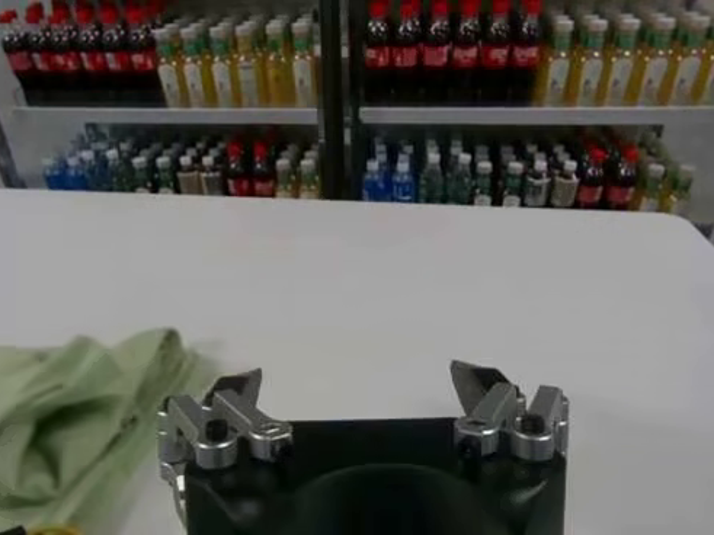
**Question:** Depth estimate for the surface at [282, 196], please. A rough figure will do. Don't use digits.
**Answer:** Four feet.

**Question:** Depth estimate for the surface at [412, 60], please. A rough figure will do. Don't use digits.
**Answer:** Four feet.

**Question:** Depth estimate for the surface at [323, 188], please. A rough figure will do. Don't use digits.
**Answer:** Four feet.

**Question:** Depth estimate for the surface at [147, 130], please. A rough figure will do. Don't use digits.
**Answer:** Five feet.

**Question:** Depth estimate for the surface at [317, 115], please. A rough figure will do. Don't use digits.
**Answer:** Four feet.

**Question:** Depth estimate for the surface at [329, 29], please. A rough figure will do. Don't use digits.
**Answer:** Three feet.

